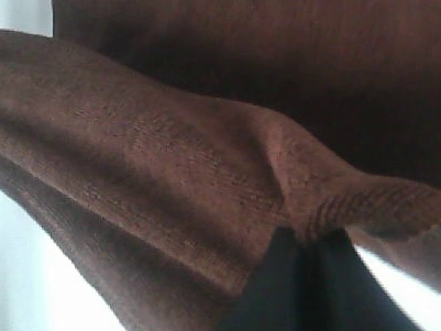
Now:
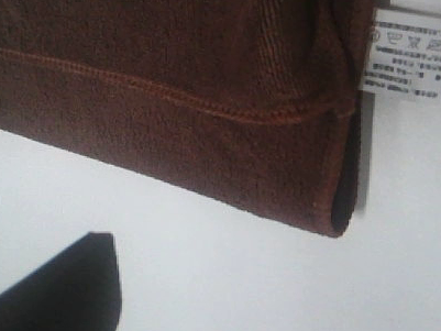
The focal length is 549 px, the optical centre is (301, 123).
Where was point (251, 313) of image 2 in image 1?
hidden
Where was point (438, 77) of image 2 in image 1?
out of view
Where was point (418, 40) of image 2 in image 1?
out of view
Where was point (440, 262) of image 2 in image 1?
out of view
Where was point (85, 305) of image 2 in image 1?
on the gripper
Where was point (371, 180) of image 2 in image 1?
out of view
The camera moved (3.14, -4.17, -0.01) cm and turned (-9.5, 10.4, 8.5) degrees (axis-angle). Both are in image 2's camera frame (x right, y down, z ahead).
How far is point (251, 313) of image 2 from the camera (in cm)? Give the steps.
In image 1: hidden, so can't triangulate
Depth: about 24.0 cm
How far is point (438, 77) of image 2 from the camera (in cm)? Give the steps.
In image 1: out of view, so can't triangulate
Depth: about 16.5 cm
